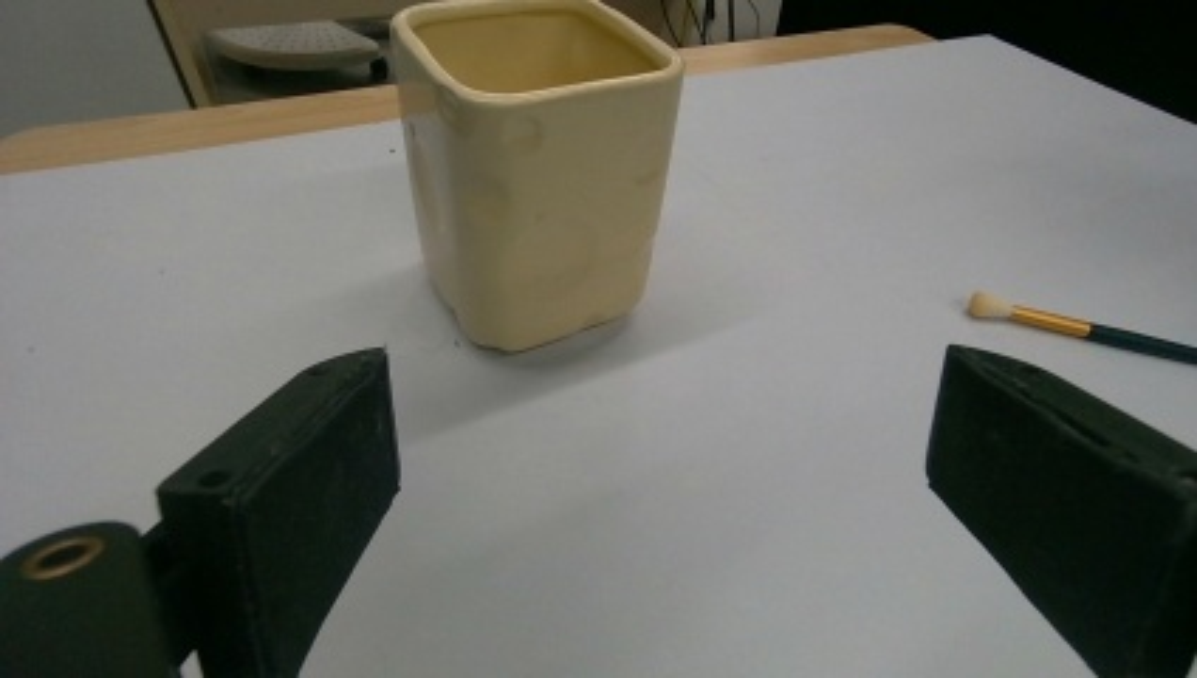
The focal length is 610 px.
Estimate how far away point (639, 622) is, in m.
0.178
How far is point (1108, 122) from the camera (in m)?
0.476
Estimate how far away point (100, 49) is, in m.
1.056
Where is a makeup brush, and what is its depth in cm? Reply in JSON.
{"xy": [986, 306], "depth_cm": 28.7}
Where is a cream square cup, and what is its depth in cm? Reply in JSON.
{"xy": [543, 204], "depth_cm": 19.7}
